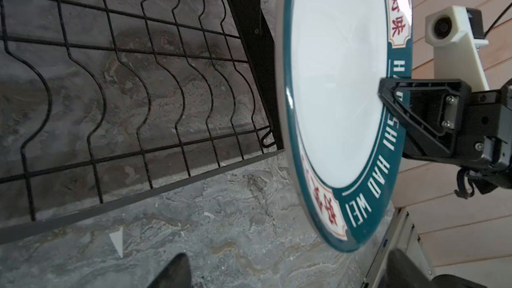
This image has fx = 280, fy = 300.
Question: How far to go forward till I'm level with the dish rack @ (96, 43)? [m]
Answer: 0.193 meters

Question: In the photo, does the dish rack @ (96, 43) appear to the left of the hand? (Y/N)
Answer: Y

